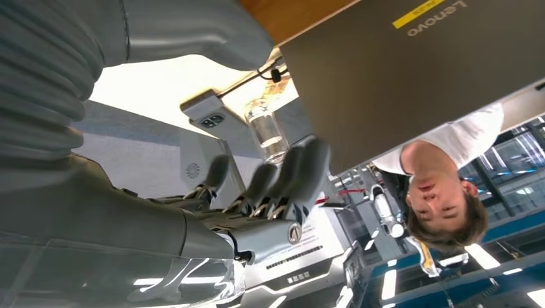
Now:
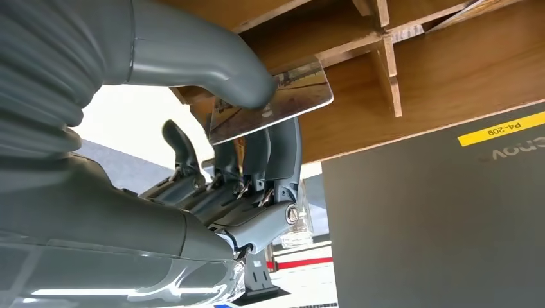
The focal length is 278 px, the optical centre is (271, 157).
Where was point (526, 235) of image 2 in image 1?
[446, 75]
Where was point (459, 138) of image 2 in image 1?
[393, 23]
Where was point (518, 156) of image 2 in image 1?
[437, 24]
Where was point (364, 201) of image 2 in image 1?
[332, 90]
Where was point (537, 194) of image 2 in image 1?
[450, 46]
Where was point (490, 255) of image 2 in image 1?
[426, 96]
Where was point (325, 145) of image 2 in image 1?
[300, 20]
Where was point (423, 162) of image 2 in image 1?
[371, 48]
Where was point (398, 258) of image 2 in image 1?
[366, 120]
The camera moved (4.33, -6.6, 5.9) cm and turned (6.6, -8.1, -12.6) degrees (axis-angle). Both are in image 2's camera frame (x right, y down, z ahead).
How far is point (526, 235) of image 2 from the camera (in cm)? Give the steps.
In image 1: (446, 75)
Lens distortion: small
Without the rotation = (446, 75) rotated by (-6.6, 8.1, 12.6) degrees = (514, 149)
Shift in y = 149 − 235 = -86 px
Pixels from centre = 149 − 157 = -8 px
Depth = (focal length × move down − pixels from centre × move ahead) ÷ shift = (278 × (-6.6) − (-8) × 5.9) ÷ (-86) = (-1834.8 − (-47.2)) ÷ (-86) = -1787.6 ÷ (-86) = 20.8 cm
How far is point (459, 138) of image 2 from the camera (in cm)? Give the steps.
In image 1: (393, 23)
Lens distortion: small
Without the rotation = (393, 23) rotated by (-6.6, 8.1, 12.6) degrees = (461, 86)
Shift in y = 86 − 138 = -52 px
Pixels from centre = 86 − 157 = -71 px
Depth = (focal length × move down − pixels from centre × move ahead) ÷ shift = (278 × (-6.6) − (-71) × 5.9) ÷ (-52) = (-1834.8 − (-418.9)) ÷ (-52) = -1415.9 ÷ (-52) = 27.2 cm
